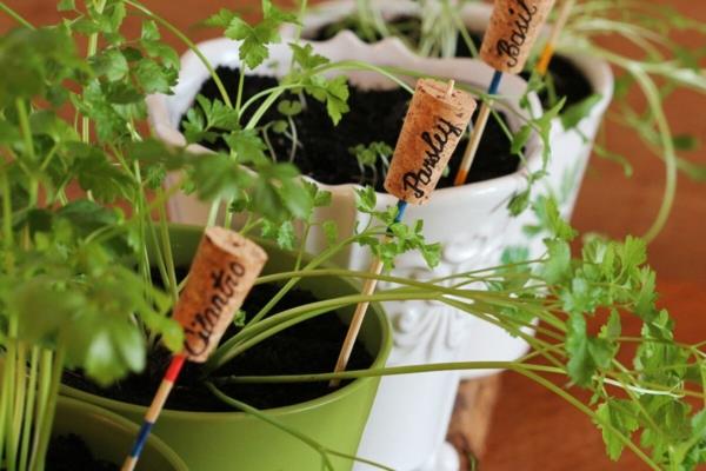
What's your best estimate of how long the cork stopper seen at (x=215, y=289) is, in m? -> ~0.04m
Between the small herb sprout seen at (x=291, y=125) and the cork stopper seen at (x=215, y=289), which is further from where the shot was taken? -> the small herb sprout
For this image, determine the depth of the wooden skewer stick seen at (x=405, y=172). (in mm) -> ~576mm
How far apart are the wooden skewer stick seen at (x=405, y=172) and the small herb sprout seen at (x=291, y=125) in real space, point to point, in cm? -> ~16cm
